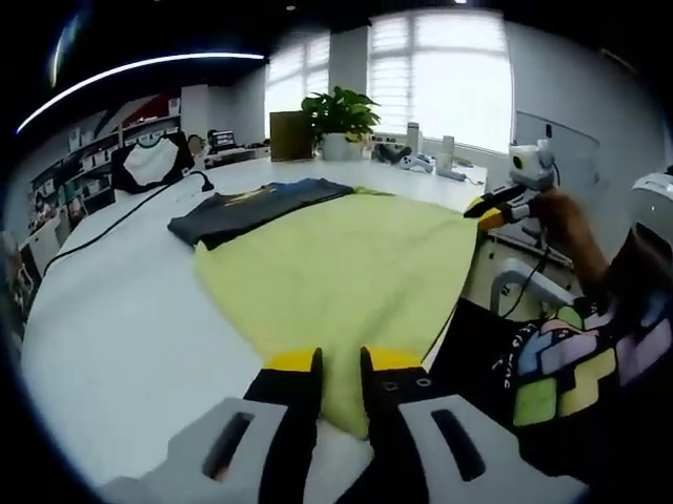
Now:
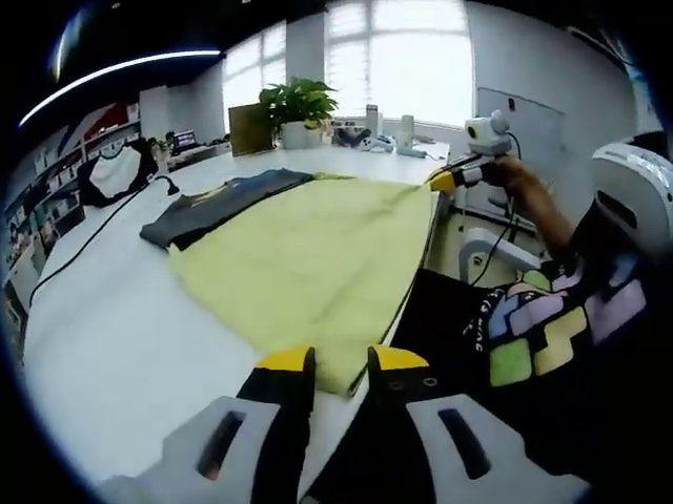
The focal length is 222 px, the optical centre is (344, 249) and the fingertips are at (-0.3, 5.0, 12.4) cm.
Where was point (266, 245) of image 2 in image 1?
[299, 256]
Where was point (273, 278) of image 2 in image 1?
[304, 293]
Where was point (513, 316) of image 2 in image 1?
[545, 354]
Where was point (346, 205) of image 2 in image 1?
[385, 223]
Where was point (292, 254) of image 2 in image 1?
[326, 270]
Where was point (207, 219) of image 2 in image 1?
[240, 221]
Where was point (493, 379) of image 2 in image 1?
[517, 418]
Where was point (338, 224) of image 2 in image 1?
[376, 242]
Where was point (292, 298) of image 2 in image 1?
[321, 317]
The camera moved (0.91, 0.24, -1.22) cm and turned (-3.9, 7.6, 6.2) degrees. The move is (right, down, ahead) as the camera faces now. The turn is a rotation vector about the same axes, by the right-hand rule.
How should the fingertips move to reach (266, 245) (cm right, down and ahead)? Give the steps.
Match in image 1: (299, 256)
Lens distortion: small
Corrected for the turn = (299, 256) rotated by (3.9, -7.6, -6.2) degrees = (268, 247)
Disparity in x = 268 - 266 = 2 px, too small to triangulate
Estimated depth ≈ 22.0 cm
Right of the camera ≈ -8.1 cm
Down from the camera ≈ -0.4 cm
Offset = (right, down, depth) - fingertips = (-8.1, -0.4, 22.0) - (-0.3, 5.0, 12.4) = (-7.8, -5.4, 9.6) cm
Between the fingers? no
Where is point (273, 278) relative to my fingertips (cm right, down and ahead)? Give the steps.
Match in image 1: (304, 293)
Lens distortion: small
Corrected for the turn = (304, 293) rotated by (3.9, -7.6, -6.2) degrees = (278, 284)
Disparity in y = 284 - 278 = 6 px, too small to triangulate
Estimated depth ≈ 17.7 cm
Right of the camera ≈ -5.9 cm
Down from the camera ≈ 2.4 cm
Offset = (right, down, depth) - fingertips = (-5.9, 2.4, 17.7) - (-0.3, 5.0, 12.4) = (-5.6, -2.6, 5.3) cm
Between the fingers? no
